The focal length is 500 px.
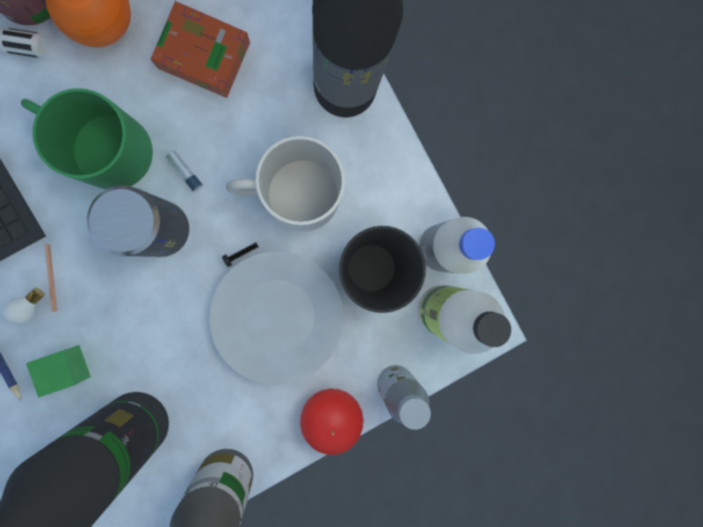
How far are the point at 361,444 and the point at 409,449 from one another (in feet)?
0.44

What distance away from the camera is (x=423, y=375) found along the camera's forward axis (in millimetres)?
612

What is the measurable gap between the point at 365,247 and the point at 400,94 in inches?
36.40

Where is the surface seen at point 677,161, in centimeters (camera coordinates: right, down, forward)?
(94.3, -29.6, 145.7)

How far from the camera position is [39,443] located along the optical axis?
0.58 m

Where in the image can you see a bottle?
(404,397)

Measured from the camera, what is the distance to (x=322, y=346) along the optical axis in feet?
1.93

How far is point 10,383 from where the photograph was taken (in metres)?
0.57

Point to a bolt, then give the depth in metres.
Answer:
[238,254], 0.585 metres

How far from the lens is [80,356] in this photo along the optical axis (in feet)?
1.89

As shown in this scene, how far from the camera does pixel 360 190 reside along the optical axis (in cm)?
60.6

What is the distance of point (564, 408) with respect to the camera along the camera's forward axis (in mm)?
1437

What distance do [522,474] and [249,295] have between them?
117.4 cm

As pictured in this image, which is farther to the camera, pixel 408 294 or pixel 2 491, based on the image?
pixel 2 491

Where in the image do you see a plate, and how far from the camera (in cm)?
(276,318), 59.5 cm

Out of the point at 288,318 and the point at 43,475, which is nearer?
the point at 43,475

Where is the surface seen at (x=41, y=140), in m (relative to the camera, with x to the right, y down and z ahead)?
(-0.313, -0.124, 0.509)

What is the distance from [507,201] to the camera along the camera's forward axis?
1423 millimetres

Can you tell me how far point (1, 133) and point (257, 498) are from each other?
113.4 cm

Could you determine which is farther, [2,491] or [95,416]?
[2,491]

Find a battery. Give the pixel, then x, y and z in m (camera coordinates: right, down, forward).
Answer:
(184, 170), at (-0.192, -0.106, 0.577)
